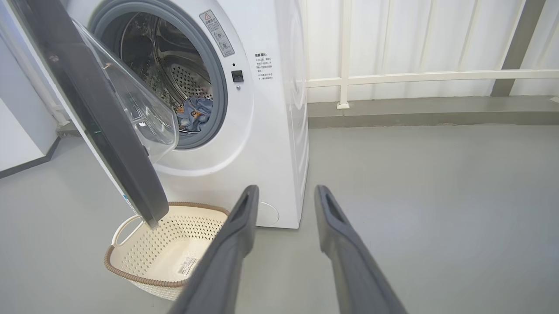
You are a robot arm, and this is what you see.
measured depth of the spot at pixel (x=129, y=254):
20.6 inches
the white railing at (x=414, y=77) distance from viewpoint:
36.1 inches
the low kerb at (x=414, y=113) z-depth:
36.4 inches
the low kerb at (x=414, y=113) to the white railing at (x=414, y=77) straight line:
6.1 inches
proximity winner the spot at pixel (x=353, y=98) vs the spot at pixel (x=467, y=196):
the spot at pixel (x=467, y=196)
the spot at pixel (x=398, y=169) range from camera:
30.3 inches
